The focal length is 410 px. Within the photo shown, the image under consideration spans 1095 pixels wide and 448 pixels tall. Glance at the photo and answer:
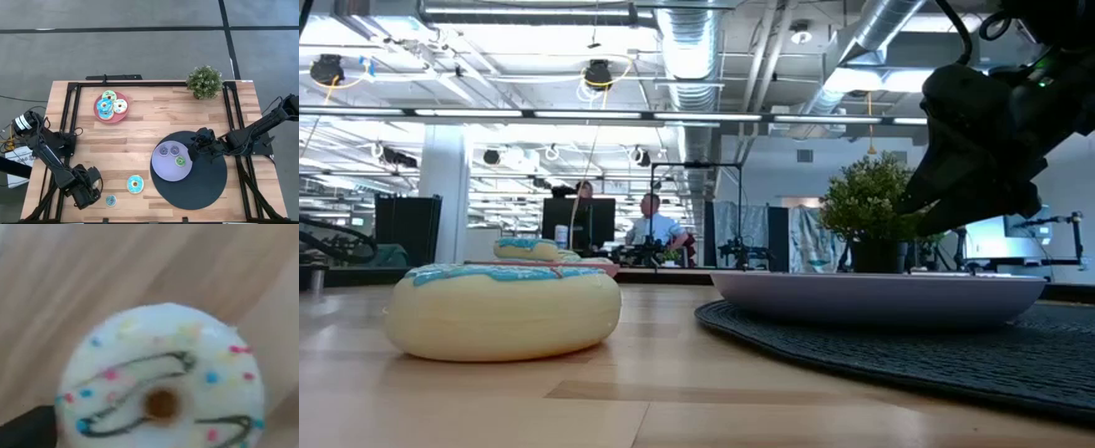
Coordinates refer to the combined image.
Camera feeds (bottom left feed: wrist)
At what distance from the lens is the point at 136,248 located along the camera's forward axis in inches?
4.19

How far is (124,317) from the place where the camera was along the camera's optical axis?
0.097m

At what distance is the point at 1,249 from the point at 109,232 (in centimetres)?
2.8

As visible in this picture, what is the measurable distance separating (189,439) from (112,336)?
31 millimetres

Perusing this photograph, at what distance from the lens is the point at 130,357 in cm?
9.6

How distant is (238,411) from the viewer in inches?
3.86

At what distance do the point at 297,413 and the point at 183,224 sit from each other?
0.061 meters

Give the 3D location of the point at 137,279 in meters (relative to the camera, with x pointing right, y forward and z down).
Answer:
(-0.003, 0.108, -0.015)

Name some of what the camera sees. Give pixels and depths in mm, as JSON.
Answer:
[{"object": "small sprinkled donut", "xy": [161, 401], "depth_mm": 97}]

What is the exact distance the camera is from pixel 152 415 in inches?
3.85

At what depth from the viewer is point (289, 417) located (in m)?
0.117

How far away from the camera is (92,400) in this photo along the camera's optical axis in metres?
0.098

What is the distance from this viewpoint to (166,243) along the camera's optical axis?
10.7 cm

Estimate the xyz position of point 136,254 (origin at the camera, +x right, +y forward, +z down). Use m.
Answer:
(-0.003, 0.107, -0.021)

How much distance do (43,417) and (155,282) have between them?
0.044 m
